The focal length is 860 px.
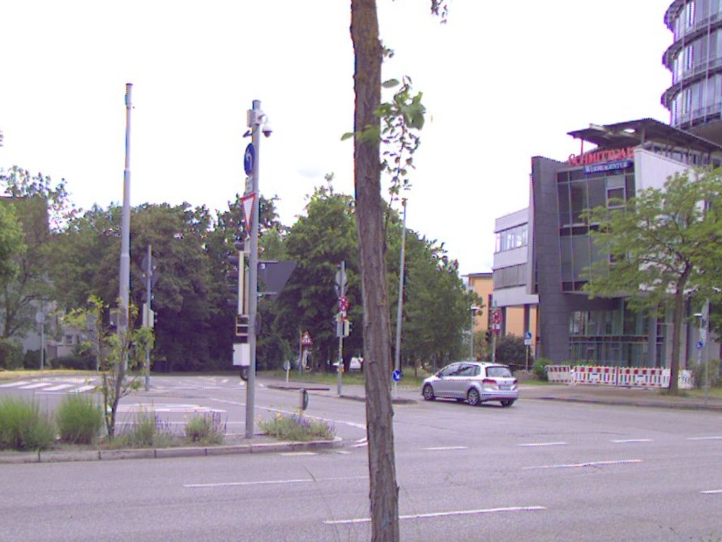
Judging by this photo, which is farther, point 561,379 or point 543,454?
point 561,379

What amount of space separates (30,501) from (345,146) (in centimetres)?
716

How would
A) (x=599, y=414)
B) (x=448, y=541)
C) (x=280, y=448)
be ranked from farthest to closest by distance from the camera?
(x=599, y=414), (x=280, y=448), (x=448, y=541)

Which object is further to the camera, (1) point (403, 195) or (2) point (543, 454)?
(2) point (543, 454)

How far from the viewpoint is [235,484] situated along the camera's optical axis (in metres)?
10.9

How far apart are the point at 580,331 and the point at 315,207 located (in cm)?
2742

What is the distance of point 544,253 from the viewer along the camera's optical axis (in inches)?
2464

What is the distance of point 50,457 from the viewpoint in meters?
12.6

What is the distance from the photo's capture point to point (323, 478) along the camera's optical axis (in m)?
11.7

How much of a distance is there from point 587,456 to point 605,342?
5565 centimetres

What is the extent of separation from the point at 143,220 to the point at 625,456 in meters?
50.4

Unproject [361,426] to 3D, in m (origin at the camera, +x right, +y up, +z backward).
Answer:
(0.00, -0.56, -3.25)

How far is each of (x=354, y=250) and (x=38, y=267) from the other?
6243 cm

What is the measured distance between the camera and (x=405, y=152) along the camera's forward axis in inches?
130

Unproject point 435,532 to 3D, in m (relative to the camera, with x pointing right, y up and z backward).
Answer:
(0.68, -2.33, -8.02)

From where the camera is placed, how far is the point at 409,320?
166 feet

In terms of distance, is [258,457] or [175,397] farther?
[175,397]

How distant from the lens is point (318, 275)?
184 ft

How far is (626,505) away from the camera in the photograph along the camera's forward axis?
10.1 metres

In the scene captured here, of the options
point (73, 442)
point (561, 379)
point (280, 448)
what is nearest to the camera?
point (73, 442)

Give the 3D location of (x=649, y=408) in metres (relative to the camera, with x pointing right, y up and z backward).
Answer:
(9.97, -4.72, -32.11)

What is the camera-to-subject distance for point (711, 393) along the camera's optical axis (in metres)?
40.6

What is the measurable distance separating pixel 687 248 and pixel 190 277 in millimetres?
33224
